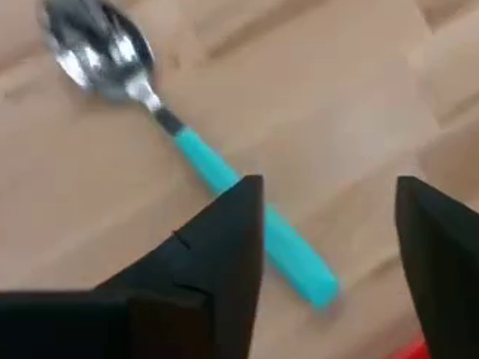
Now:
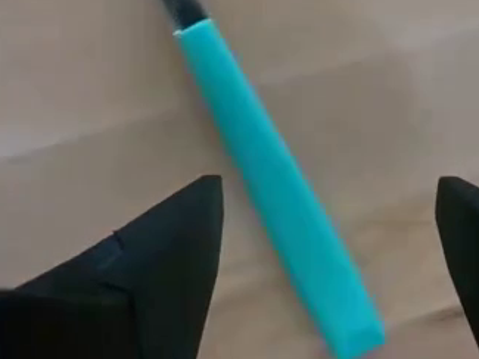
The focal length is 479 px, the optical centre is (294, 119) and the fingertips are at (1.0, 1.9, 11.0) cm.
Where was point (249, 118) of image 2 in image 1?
[221, 173]
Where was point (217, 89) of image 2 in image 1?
[199, 162]
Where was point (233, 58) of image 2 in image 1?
[206, 144]
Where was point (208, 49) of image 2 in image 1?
[191, 142]
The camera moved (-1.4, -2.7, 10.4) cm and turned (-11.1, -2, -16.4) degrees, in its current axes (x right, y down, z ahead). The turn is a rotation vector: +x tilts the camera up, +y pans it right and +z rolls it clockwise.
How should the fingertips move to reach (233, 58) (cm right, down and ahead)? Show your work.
Same point in image 1: (206, 144)
Lens distortion: small, but the parallax is too slight for a reliable depth
Depth by eye ≈ 13.3 cm
Right of the camera = (x - centre x) · depth / focal length = (233 - 294) · 13.3 / 479 = -1.7 cm
Down from the camera = (y - centre y) · depth / focal length = (58 - 119) · 13.3 / 479 = -1.7 cm
From the fingertips = (right, down, depth) - fingertips = (-1.7, -1.7, 13.3) - (1.0, 1.9, 11.0) = (-2.7, -3.6, 2.3) cm
Between the fingers? no
